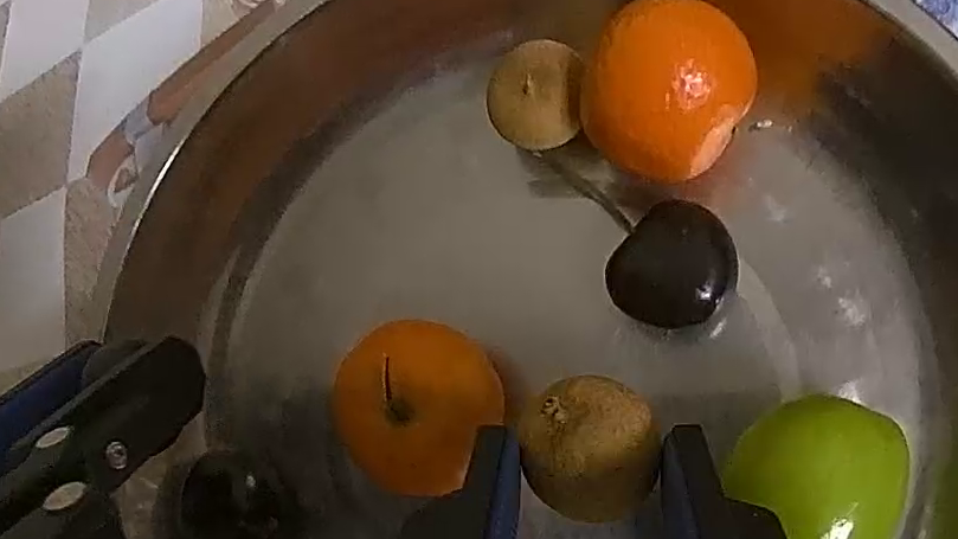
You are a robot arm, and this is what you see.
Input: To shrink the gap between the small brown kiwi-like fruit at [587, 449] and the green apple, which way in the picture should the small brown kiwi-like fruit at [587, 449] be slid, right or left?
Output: right
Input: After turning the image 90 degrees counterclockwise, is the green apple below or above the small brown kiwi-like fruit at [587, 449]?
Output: above
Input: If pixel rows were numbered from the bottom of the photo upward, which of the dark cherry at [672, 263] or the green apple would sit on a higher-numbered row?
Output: the dark cherry
